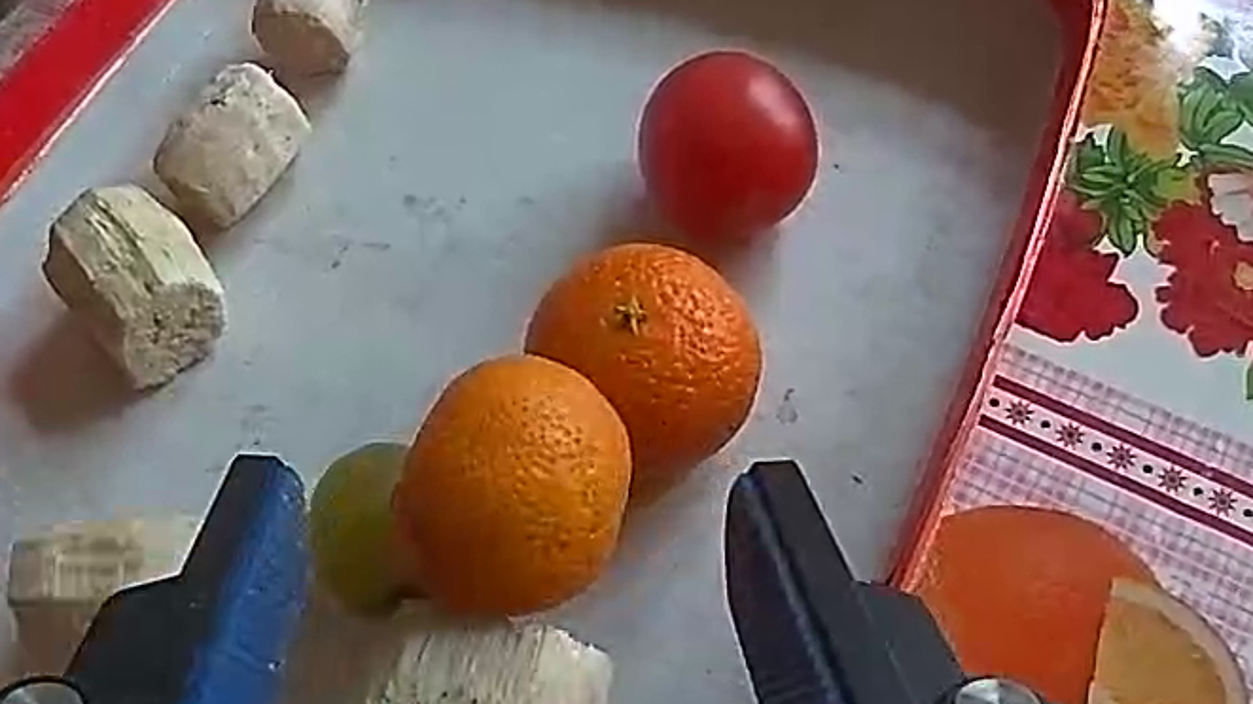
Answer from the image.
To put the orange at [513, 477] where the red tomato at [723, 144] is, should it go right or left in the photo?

right

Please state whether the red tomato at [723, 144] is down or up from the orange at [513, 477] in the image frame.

up

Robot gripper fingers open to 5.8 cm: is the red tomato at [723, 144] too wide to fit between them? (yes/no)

no

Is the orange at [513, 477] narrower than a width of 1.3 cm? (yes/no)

no

